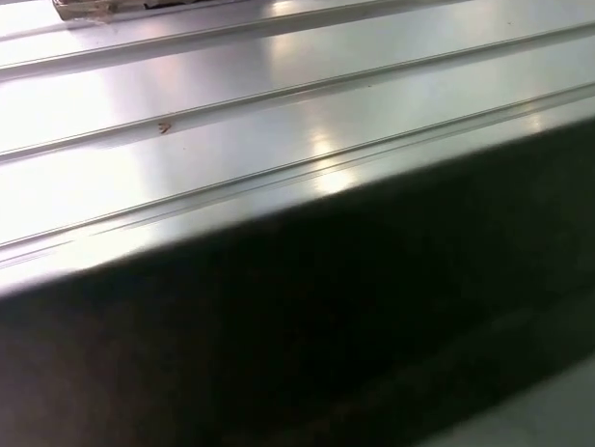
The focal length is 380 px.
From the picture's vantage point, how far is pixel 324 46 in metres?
0.209

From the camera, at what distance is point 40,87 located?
175mm

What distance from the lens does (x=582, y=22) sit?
0.249 m

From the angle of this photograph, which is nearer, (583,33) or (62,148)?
(62,148)

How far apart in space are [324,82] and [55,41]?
133 millimetres

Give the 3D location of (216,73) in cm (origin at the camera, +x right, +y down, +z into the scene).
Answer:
(-4.1, -7.6, 19.4)

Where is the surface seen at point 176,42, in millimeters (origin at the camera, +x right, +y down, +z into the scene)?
(-61, -92, 193)

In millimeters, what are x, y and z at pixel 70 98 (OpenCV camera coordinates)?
(-106, -58, 177)

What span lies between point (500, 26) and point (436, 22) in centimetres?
4.5

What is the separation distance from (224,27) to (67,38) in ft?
0.250

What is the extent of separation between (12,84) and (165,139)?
7.2 cm

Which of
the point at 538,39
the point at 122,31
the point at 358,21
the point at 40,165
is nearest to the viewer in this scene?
the point at 40,165

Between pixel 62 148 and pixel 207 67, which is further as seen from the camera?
pixel 207 67

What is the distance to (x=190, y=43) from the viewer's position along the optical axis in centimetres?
19.5

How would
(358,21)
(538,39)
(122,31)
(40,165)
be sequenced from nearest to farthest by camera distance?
(40,165) < (122,31) < (358,21) < (538,39)

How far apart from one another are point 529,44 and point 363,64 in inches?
4.55

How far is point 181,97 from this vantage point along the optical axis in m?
0.188

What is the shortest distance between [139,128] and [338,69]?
0.356ft

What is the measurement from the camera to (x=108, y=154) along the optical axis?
0.175 m

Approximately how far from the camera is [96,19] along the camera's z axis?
0.186 meters

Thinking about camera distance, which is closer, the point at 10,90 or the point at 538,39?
the point at 10,90

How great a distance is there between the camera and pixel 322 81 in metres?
0.204

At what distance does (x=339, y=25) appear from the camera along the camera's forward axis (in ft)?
0.704
